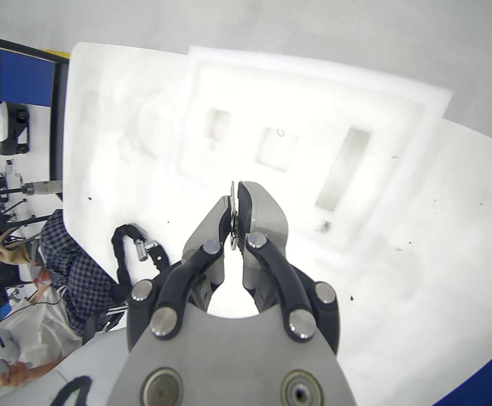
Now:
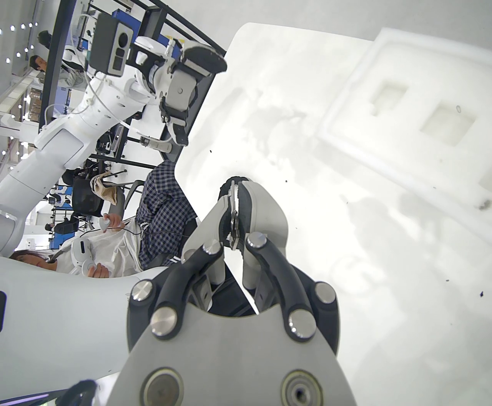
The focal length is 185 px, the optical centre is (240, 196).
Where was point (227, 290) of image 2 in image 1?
hidden
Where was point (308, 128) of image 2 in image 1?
[168, 163]
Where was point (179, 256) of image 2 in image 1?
[116, 305]
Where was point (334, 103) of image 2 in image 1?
[173, 141]
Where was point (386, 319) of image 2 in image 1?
hidden
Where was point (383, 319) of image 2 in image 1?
hidden
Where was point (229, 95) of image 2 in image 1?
[86, 131]
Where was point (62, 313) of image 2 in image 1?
out of view
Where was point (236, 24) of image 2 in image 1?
[102, 22]
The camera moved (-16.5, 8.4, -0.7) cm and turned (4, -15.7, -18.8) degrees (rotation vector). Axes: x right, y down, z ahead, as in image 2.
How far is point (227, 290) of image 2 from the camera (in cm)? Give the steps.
In image 1: hidden, so can't triangulate
Depth by eye ≈ 91.0 cm
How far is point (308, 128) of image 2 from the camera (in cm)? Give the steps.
In image 1: (168, 163)
Lens distortion: small
Corrected for the turn = (168, 163) rotated by (-4, 15.7, 18.8) degrees = (233, 166)
Parallax in x = 233 - 308 = -75 px
Pixels from centre = 233 - 240 = -7 px
Depth = (focal length · move right - pixels from centre · move ahead) / parallax = (185 · (-16.5) - (-7) · (-0.7)) / (-75) = (-3052.5 - 4.9) / (-75) = -3057.4 / (-75) = 40.8 cm
